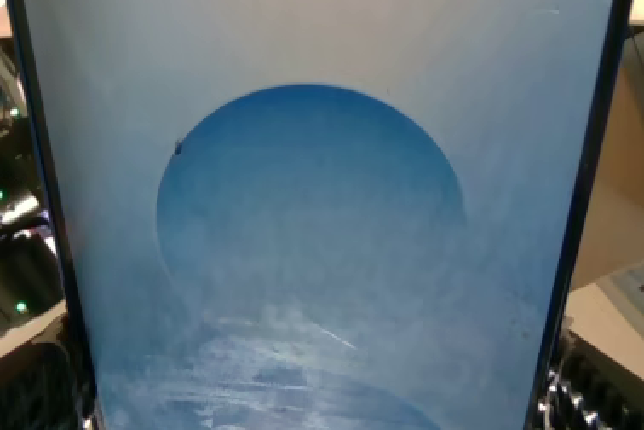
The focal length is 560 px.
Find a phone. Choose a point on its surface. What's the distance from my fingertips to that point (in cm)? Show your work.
Where the fingertips would meet: at (313, 353), depth ≈ 9.5 cm
Phone: at (319, 26), depth ≈ 7.0 cm
Ahead = object depth - fingertip depth = 7.0 - 9.5 = -2.5 cm
Right of the fingertips ≈ 0.1 cm
Down from the fingertips ≈ -5.0 cm
Distance = √(ahead² + right² + down²) = √((-2.5)² + 0.1² + (-5.0)²) = 5.6 cm
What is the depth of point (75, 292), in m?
0.086
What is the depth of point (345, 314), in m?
0.086
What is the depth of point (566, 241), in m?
0.079
